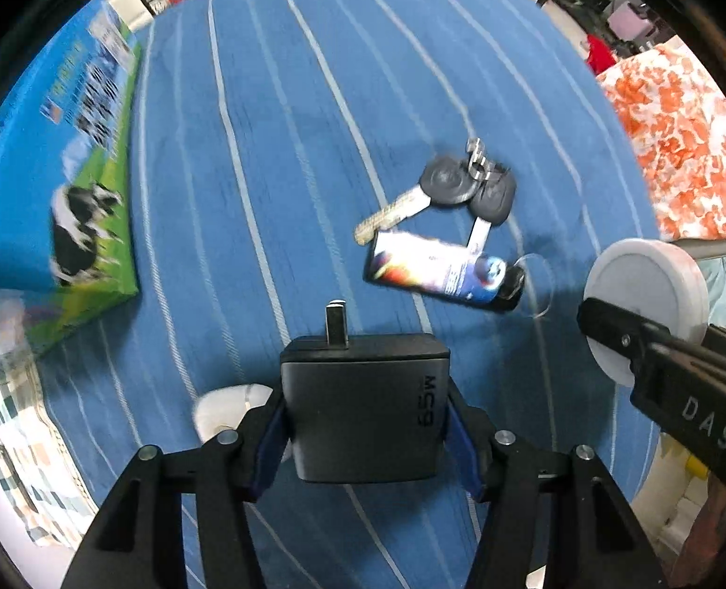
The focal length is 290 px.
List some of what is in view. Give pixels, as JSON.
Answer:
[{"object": "silver ring", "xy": [477, 149]}, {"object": "black-and-white cow", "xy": [74, 234]}]

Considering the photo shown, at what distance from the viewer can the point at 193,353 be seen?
15.2cm

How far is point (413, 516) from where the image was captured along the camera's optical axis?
15.4cm

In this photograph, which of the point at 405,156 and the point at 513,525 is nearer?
the point at 513,525

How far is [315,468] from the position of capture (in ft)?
0.311

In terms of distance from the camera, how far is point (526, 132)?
0.161 m

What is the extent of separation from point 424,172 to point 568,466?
15.5cm

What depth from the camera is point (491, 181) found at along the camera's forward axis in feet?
0.490

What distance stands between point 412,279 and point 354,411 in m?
0.077

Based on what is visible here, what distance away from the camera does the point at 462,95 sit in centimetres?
16.3

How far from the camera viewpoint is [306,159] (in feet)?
0.522

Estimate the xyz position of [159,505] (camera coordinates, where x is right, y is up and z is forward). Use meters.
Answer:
(-0.053, -0.054, 0.045)

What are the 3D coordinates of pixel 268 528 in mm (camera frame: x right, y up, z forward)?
(-69, -168, 149)

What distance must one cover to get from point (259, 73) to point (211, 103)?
1.67 inches

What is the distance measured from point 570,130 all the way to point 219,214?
270 millimetres

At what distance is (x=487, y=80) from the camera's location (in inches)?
6.45

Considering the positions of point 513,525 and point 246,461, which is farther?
point 246,461

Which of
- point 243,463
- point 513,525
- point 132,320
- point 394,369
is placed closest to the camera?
point 513,525
